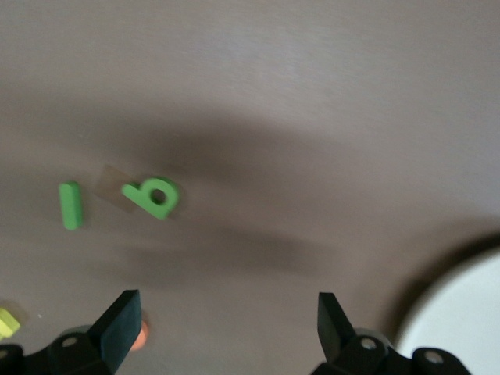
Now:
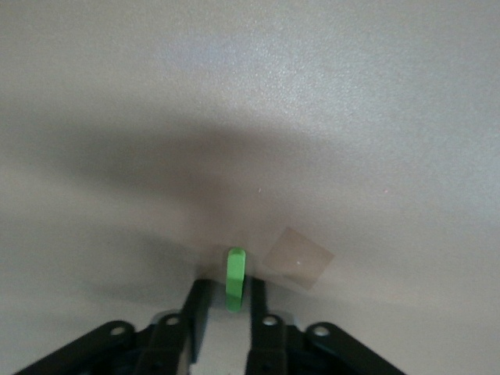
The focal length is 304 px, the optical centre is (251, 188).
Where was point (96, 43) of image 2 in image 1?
out of view
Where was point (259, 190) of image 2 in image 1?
[77, 136]
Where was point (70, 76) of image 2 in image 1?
out of view
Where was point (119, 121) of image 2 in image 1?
out of view
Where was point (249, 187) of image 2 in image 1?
[69, 134]
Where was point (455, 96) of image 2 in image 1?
[215, 58]
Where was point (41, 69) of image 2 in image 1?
out of view
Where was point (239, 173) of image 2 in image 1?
[59, 123]
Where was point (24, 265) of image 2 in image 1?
out of view
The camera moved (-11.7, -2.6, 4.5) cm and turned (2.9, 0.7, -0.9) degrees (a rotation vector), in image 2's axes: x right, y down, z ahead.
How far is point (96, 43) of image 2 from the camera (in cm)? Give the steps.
In image 1: out of view, so can't triangulate
Estimated depth: about 13.1 cm
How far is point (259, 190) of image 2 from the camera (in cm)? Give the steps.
In image 1: (77, 136)
Lens distortion: small
Corrected for the turn = (77, 136) rotated by (-2.9, -0.7, 0.9) degrees = (74, 149)
Parallax in x = 74 - 259 = -185 px
Pixels from centre = 74 - 251 = -177 px
Depth = (focal length * move right - pixels from centre * move ahead) / parallax = (304 * (-11.7) - (-177) * 4.5) / (-185) = (-3556.8 - (-796.5)) / (-185) = -2760.3 / (-185) = 14.9 cm
